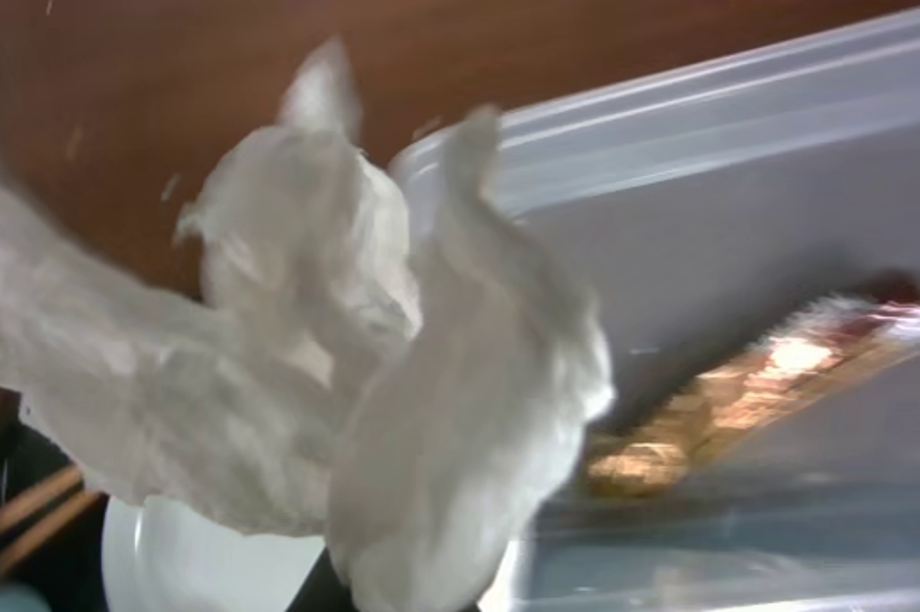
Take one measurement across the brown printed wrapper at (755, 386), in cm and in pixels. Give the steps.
Real size ≈ 16.7 cm
Endpoints: (585, 480), (910, 302)
Size in pixels = sqrt((910 - 585)^2 + (480 - 302)^2) = 371 px
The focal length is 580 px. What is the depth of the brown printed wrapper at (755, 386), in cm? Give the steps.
Depth = focal length * real size / size in pixels = 580 * 16.7 / 371 = 26.1 cm
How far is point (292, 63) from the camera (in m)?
0.326
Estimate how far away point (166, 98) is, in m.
0.341
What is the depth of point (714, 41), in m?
0.287
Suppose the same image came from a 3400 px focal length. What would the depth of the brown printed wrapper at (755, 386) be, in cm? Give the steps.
Depth = focal length * real size / size in pixels = 3400 * 16.7 / 371 = 153.0 cm
